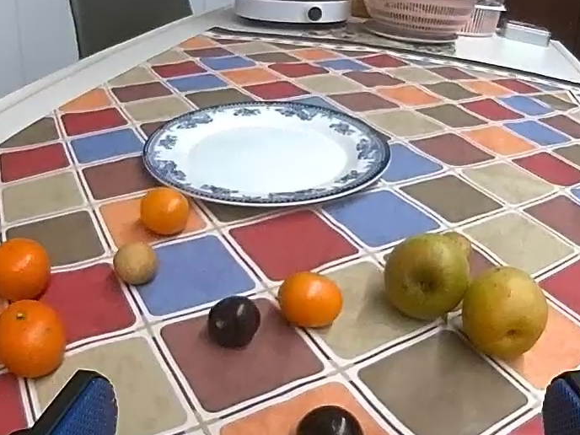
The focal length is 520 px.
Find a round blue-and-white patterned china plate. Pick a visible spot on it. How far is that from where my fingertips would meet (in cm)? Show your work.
Where the fingertips would meet: at (334, 363), depth ≈ 12.9 cm
Round blue-and-white patterned china plate: at (244, 154), depth ≈ 46.7 cm
Forward = object depth - fingertip depth = 46.7 - 12.9 = 33.8 cm
Right of the fingertips ≈ -7.8 cm
Down from the fingertips ≈ -9.6 cm
Total distance = √(forward² + right² + down²) = √(33.8² + (-7.8)² + (-9.6)²) = 36.0 cm
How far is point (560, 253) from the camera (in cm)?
37.3
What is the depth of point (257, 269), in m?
0.329
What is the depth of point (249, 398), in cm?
24.1
